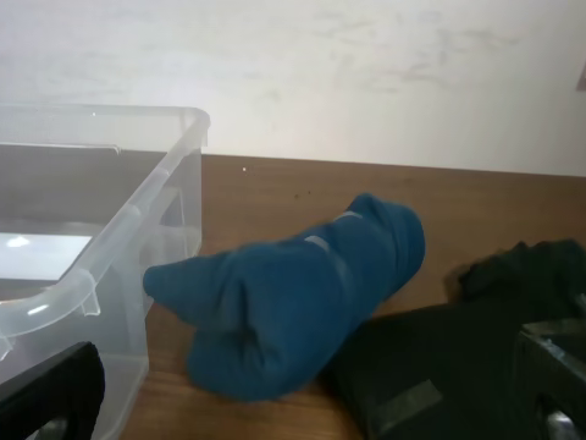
Tell me the along-axis distance from the gripper's tips to the grey strip at 420,396. [metres] Return JSON. -> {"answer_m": 0.084}
How big is the gap between the gripper tips and the container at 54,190? [metres] Return JSON. -> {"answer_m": 0.426}
What lateral correction lines the TCP up with the grey strip at 420,396? [metres] Return JSON. Positive means right. -> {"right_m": 0.070}
